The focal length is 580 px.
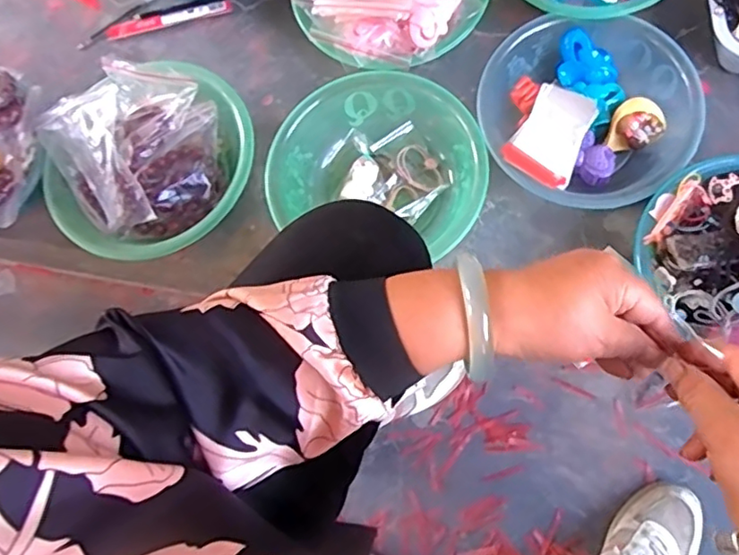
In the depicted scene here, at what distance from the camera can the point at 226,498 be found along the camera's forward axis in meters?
0.33

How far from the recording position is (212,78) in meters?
0.70

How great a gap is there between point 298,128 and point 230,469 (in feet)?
1.41

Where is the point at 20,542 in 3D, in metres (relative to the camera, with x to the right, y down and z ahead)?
(-0.118, 0.090, 0.225)

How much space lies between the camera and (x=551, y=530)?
0.75m

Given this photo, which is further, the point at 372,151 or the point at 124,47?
the point at 124,47

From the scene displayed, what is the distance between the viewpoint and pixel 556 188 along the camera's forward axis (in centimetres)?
60.4

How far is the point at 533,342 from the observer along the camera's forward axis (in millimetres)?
320

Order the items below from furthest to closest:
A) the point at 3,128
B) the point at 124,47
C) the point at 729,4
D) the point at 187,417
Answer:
the point at 124,47 → the point at 3,128 → the point at 729,4 → the point at 187,417

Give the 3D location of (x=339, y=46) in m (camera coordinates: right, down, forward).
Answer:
(-0.034, -0.269, 0.665)

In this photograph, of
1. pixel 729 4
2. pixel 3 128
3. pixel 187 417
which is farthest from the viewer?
pixel 3 128

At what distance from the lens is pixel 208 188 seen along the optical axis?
0.70m

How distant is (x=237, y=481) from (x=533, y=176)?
414 mm

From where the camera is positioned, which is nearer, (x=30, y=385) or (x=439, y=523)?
(x=30, y=385)

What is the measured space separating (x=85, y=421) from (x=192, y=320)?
83 mm

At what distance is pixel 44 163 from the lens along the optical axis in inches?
28.62

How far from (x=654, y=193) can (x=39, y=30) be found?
2.833 feet

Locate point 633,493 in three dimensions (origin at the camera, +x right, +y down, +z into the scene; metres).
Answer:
(0.338, 0.273, 0.733)

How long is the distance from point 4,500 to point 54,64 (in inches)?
30.99

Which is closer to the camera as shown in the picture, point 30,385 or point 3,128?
point 30,385

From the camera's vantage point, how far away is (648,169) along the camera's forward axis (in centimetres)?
61.2

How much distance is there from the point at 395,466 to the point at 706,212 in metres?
0.51

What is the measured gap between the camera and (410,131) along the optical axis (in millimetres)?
695
